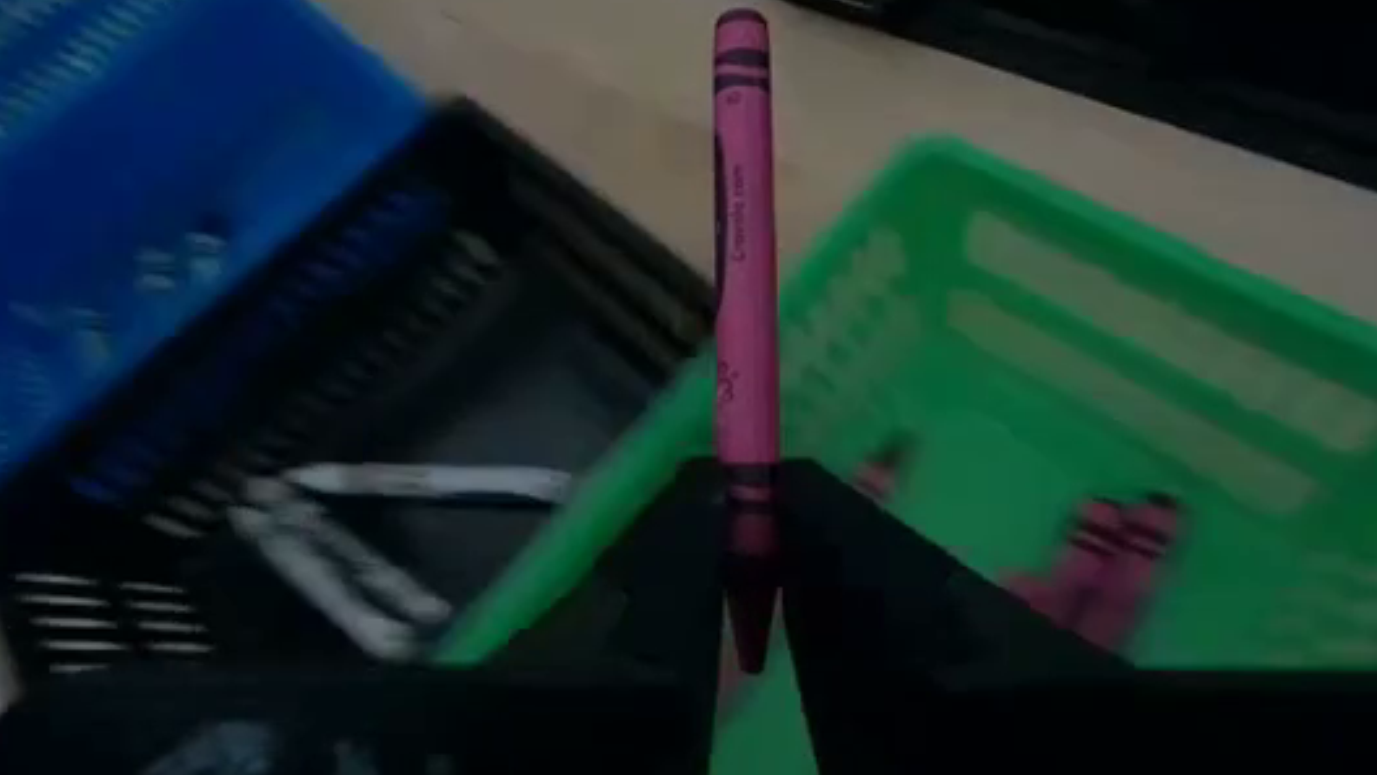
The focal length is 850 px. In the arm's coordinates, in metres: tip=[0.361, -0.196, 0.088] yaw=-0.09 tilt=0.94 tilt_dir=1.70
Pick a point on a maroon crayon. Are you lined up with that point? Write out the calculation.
Maroon crayon: at (739, 335)
Spot straight below the gripper: (759, 501)
Gap right in the picture ~ 0.002 m
Gap up in the picture ~ 0.014 m
Picture right, in the arm's axes = (cos(yaw), sin(yaw)) = (cos(-0.09), sin(-0.09)) = (0.996, -0.090)
Picture up, in the arm's axes = (-sin(yaw), cos(yaw)) = (0.090, 0.996)
Move = gap right * picture right + gap up * picture up = 0.002 * (0.996, -0.090) + 0.014 * (0.090, 0.996) = (0.003, 0.014) m
New position = tip + move = (0.361, -0.196) + (0.003, 0.014) = (0.364, -0.182) m
Distance to move = sqrt(0.003**2 + 0.014**2) = 0.014 m
Lined up (within 0.02 m)? 0.014 < 0.02, so yes
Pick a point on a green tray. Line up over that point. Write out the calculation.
Green tray: at (1198, 442)
Spot straight below the gripper: (759, 501)
Gap right in the picture ~ 0.075 m
Gap up in the picture ~ 0.034 m
Picture right, in the arm's axes = (cos(yaw), sin(yaw)) = (cos(-0.09), sin(-0.09)) = (0.996, -0.090)
Picture up, in the arm's axes = (-sin(yaw), cos(yaw)) = (0.090, 0.996)
Move = gap right * picture right + gap up * picture up = 0.075 * (0.996, -0.090) + 0.034 * (0.090, 0.996) = (0.078, 0.027) m
New position = tip + move = (0.361, -0.196) + (0.078, 0.027) = (0.439, -0.169) m
Distance to move = sqrt(0.078**2 + 0.027**2) = 0.083 m
Lined up before moving (within 0.02 m)? 0.083 >= 0.02, so no
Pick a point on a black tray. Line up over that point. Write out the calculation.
Black tray: at (183, 541)
Spot straight below the gripper: (759, 501)
Gap right in the picture ~ -0.171 m
Gap up in the picture ~ 0.035 m (as if seen from straight overhead; perspective puts the point's pixel below the landing spot)
Picture right, in the arm's axes = (cos(yaw), sin(yaw)) = (cos(-0.09), sin(-0.09)) = (0.996, -0.090)
Picture up, in the arm's axes = (-sin(yaw), cos(yaw)) = (0.090, 0.996)
Move = gap right * picture right + gap up * picture up = -0.171 * (0.996, -0.090) + 0.035 * (0.090, 0.996) = (-0.167, 0.050) m
New position = tip + move = (0.361, -0.196) + (-0.167, 0.050) = (0.194, -0.146) m
Distance to move = sqrt((-0.167)**2 + 0.050**2) = 0.174 m
Lined up before moving (within 0.02 m)? 0.174 >= 0.02, so no
